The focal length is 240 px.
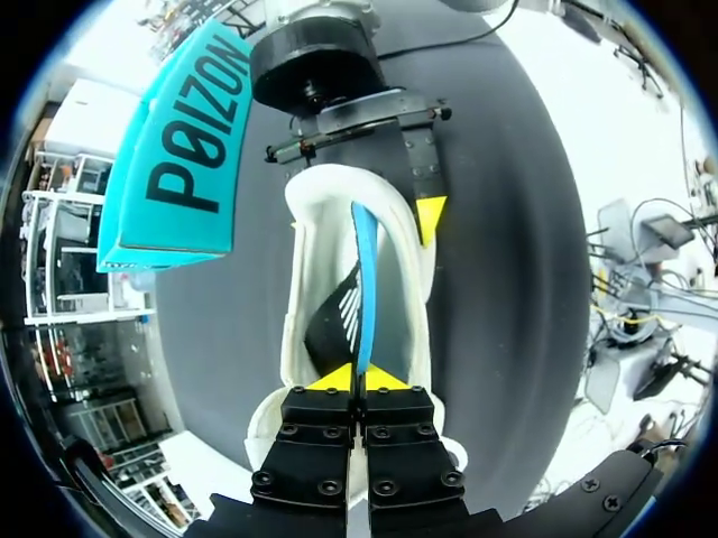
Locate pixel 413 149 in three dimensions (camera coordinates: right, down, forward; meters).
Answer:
(0.035, -0.083, 0.138)

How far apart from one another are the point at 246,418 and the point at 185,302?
21.7 centimetres

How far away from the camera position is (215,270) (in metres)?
0.290

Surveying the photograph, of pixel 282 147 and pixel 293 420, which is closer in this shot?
pixel 293 420

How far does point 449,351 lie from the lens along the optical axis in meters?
0.187

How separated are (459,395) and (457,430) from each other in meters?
0.043

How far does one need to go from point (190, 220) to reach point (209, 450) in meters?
0.462

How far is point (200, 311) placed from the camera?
307 millimetres

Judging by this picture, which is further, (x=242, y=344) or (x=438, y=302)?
(x=242, y=344)

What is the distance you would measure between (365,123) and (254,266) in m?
0.202

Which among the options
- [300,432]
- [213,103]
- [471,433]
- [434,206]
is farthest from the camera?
[213,103]

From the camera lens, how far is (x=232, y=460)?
30.4 cm

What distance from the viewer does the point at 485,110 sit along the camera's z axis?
0.170m

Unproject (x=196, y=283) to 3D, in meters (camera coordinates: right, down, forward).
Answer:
(-0.256, 0.012, 0.309)

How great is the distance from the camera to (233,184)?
0.272 metres

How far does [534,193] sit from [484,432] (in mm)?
229

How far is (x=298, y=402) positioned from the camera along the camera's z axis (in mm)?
77

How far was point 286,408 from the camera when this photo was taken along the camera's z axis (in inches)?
2.93

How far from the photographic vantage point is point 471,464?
0.562 feet

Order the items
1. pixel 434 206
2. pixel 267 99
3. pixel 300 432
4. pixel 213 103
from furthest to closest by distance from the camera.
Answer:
pixel 213 103
pixel 434 206
pixel 267 99
pixel 300 432

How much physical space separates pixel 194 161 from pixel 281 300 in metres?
0.201

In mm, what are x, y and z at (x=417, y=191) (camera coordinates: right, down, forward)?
(38, -55, 144)

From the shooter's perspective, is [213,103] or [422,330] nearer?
[422,330]
